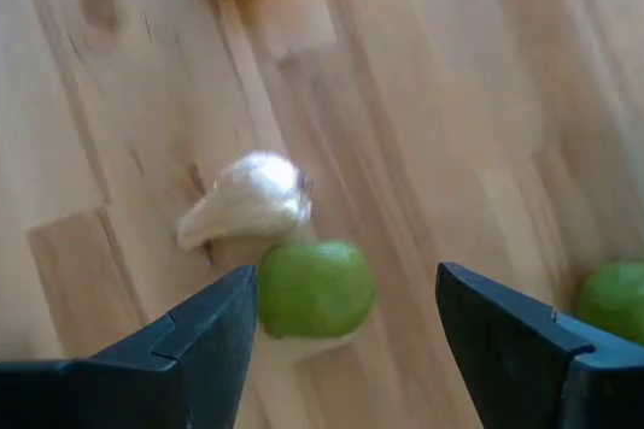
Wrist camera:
Please say which is farther from the gripper's fingertips: the green lime at (x=638, y=295) or the garlic. Return JSON.
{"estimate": "green lime"}
Tell me: which way should the gripper move sideways to line up with the smooth round lime at (x=314, y=278), left or right? Return JSON.
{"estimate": "left"}
